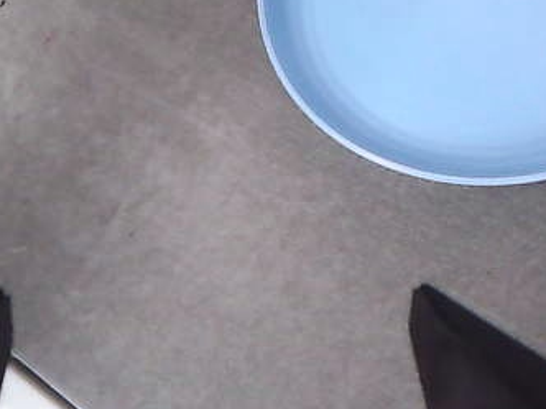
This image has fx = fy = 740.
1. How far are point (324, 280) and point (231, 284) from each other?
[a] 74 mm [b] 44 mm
[b]
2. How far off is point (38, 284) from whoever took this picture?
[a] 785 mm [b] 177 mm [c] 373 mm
[c]
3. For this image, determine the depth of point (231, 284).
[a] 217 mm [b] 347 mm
[b]
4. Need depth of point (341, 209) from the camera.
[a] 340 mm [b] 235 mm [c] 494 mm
[a]
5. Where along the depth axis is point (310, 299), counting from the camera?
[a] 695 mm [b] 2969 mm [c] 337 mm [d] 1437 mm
[c]
